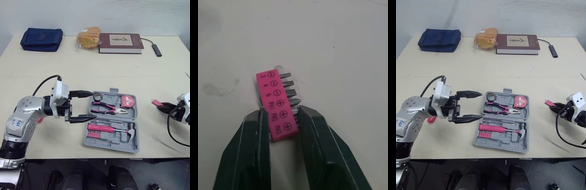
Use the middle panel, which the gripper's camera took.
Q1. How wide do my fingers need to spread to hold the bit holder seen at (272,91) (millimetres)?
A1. 16 mm

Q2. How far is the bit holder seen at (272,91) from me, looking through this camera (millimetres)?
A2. 100 mm

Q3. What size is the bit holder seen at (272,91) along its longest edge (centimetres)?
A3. 5 cm

